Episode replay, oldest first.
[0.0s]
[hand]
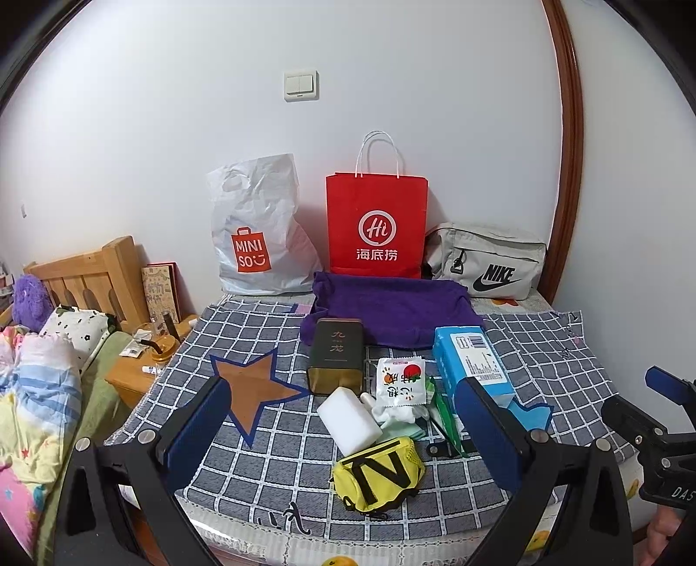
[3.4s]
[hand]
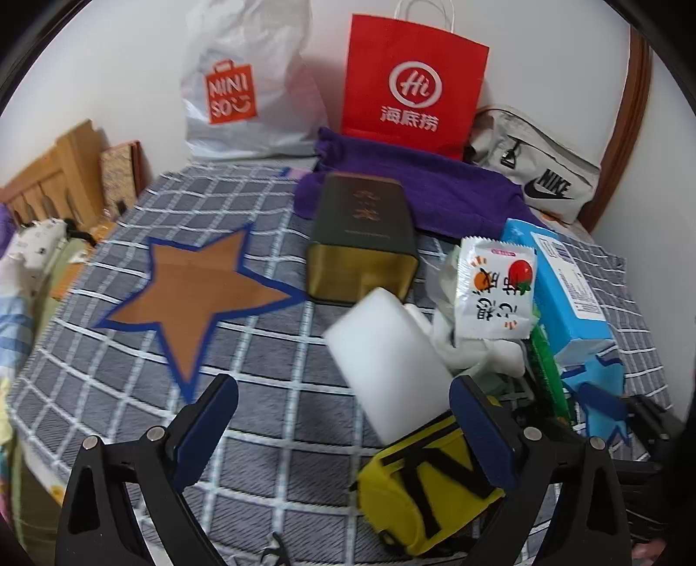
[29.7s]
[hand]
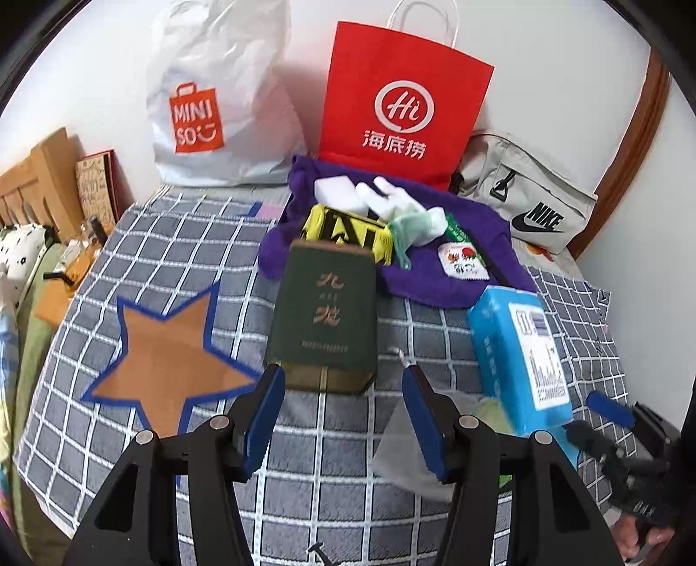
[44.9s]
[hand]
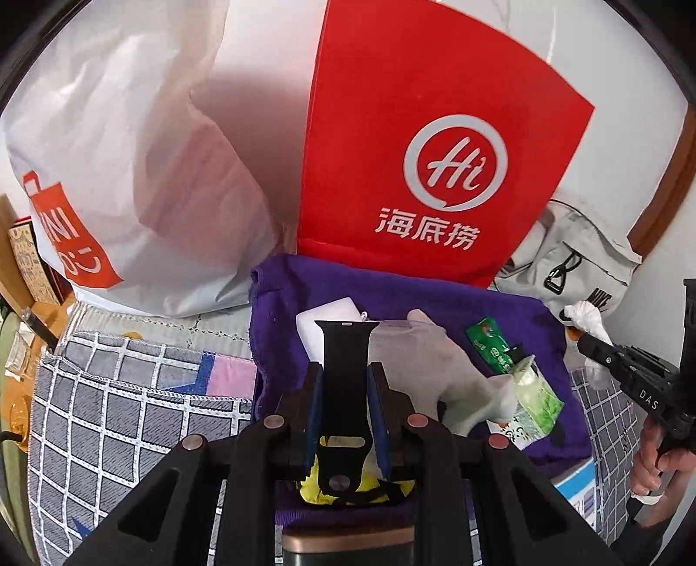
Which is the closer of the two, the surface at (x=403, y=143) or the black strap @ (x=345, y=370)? The black strap @ (x=345, y=370)
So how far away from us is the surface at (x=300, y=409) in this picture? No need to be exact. Roughly 0.08m
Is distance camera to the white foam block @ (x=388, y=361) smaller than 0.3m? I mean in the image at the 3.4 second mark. Yes
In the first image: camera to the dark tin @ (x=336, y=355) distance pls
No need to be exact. Roughly 0.38m
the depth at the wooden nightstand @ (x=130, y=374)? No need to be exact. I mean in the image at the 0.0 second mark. Roughly 0.59m
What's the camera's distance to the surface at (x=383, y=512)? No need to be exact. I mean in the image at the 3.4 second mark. Roughly 0.11m
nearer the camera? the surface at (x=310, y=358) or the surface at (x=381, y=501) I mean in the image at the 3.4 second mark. The surface at (x=381, y=501)
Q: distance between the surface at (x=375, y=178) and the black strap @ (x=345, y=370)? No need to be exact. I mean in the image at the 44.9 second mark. Roughly 0.14m
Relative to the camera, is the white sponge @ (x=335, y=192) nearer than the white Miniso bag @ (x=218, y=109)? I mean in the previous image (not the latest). No
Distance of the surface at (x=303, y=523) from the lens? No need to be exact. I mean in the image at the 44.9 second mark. Roughly 0.12m
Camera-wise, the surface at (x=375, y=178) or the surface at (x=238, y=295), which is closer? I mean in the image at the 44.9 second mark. The surface at (x=375, y=178)
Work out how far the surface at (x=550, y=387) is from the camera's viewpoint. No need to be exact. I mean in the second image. Roughly 0.15m
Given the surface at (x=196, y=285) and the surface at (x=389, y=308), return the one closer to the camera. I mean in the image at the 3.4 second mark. The surface at (x=389, y=308)
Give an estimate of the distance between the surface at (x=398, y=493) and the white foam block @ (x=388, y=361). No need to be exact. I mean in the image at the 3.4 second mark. Roughly 0.07m
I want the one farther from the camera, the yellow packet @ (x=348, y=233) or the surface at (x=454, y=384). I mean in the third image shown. The yellow packet @ (x=348, y=233)
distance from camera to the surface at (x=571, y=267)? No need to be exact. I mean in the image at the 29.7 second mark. Roughly 0.45m
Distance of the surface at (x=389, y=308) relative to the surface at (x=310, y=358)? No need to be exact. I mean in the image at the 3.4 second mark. Roughly 0.07m
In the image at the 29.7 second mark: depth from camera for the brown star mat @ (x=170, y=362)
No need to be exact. Roughly 0.20m
